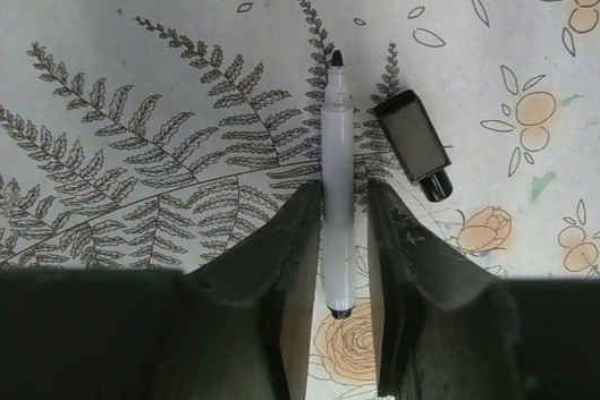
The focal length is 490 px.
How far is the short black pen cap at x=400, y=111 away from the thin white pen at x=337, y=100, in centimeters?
1.8 cm

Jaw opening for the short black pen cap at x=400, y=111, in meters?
0.013 m

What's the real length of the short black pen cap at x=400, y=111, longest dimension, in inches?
1.4 in

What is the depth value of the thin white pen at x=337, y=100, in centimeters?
13.7 cm

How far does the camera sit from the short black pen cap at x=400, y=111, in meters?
0.139 m

